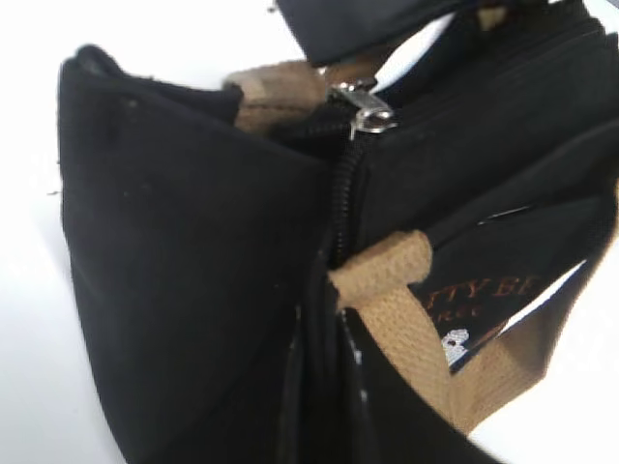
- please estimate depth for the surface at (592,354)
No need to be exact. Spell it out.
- Two hundred eighty-five millimetres.
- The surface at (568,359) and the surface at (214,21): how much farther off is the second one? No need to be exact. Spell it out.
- Seventy-four millimetres.
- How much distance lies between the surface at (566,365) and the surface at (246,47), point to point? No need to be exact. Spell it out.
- Two hundred ninety-seven millimetres.
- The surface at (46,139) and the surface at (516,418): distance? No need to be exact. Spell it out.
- Three hundred twelve millimetres.
